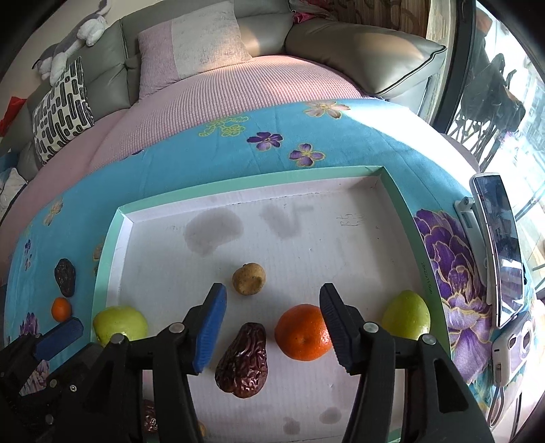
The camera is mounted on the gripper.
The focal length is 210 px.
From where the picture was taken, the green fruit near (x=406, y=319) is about 4.3 inches away.
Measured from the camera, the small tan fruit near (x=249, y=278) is 5.8 inches away.
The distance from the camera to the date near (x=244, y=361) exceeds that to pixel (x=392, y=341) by 1.9 inches.
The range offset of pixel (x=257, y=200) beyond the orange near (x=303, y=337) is 3.7 inches.
